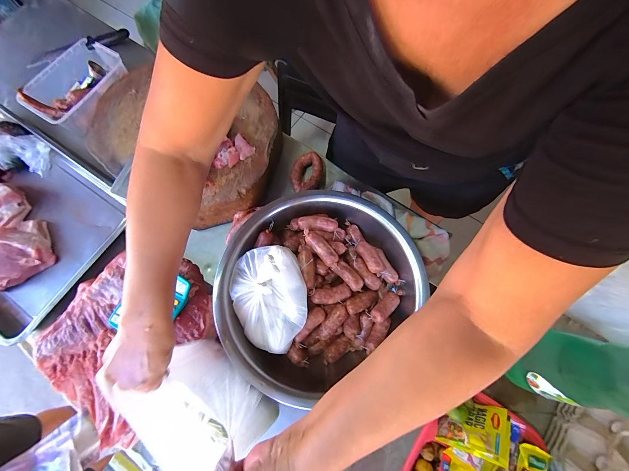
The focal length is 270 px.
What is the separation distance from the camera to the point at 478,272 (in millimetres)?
227

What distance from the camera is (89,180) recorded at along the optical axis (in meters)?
0.72

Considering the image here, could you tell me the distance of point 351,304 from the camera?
0.52 m

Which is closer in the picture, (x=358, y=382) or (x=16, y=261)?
(x=358, y=382)

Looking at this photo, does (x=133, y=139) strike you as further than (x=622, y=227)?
Yes

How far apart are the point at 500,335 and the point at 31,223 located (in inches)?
37.27

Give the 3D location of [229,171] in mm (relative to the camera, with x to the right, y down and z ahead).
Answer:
(-188, -143, 603)

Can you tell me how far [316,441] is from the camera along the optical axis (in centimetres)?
24.7

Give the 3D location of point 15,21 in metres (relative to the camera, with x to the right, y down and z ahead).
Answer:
(-0.914, -0.655, 0.833)

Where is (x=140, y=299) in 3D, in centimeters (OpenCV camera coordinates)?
(-21.0, 7.7, 33.0)

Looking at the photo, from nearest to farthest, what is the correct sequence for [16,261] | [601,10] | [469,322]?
[601,10] < [469,322] < [16,261]

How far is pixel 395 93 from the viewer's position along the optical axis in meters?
0.24

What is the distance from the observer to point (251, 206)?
2.080 feet

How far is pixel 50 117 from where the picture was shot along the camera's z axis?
0.74 m

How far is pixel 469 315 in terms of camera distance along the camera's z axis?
0.24 m

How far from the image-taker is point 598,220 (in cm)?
16.0

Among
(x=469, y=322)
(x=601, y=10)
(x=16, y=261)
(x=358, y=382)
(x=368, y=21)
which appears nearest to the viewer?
(x=601, y=10)

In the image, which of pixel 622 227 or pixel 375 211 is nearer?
pixel 622 227

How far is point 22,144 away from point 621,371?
1167 mm

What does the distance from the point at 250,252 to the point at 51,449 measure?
352 millimetres

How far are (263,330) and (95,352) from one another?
35.3cm

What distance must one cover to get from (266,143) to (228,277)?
30.8 cm

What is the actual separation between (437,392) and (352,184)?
20.13 inches
